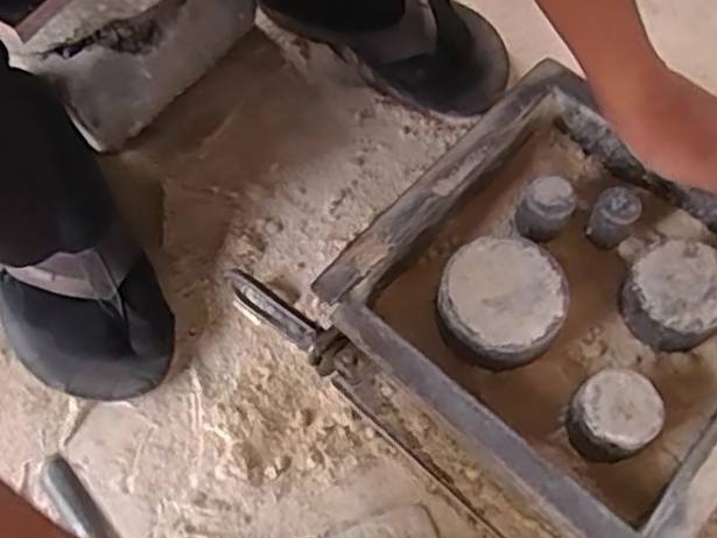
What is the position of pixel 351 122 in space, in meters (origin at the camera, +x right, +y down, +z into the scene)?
(-0.006, -0.128, 0.651)

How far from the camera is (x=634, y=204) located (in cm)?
46.2

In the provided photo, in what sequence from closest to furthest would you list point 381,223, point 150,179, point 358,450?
point 381,223 → point 358,450 → point 150,179

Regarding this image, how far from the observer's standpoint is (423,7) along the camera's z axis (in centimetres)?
63.6

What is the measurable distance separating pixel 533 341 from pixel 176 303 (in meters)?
0.283

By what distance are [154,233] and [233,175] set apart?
8.2 centimetres

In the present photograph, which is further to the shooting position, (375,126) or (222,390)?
(375,126)

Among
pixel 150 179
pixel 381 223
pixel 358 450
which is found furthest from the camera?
pixel 150 179

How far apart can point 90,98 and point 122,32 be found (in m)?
0.074

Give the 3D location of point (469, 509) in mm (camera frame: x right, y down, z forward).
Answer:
(72, 155, 500)

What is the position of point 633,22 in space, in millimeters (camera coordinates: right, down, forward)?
(157, -141, 424)

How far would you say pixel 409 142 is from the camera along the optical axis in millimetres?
642

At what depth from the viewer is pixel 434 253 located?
0.514 metres

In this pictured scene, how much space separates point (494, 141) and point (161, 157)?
298 millimetres

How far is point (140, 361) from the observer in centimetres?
54.6

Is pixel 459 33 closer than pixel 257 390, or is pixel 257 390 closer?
pixel 257 390

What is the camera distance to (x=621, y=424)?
410 mm

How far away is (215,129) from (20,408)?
27.0 cm

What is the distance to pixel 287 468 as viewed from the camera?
1.739 feet

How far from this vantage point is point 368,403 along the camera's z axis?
1.686 feet

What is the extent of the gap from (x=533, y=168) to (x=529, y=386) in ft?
0.512

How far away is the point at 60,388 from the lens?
546 mm

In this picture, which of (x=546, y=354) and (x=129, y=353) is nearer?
(x=546, y=354)
